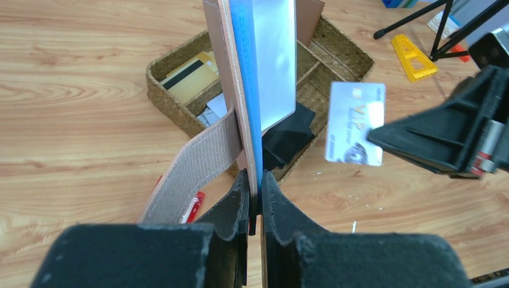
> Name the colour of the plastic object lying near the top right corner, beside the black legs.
Yellow.
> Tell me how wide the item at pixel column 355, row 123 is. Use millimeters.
54
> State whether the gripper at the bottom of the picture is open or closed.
Closed on an object.
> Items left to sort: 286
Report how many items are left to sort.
There are 286 items left to sort.
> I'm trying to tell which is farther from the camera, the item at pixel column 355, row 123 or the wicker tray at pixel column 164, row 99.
wicker tray
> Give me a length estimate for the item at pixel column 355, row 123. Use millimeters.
85
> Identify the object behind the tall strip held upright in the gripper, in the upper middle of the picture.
It is a woven basket or tray with compartments holding several items.
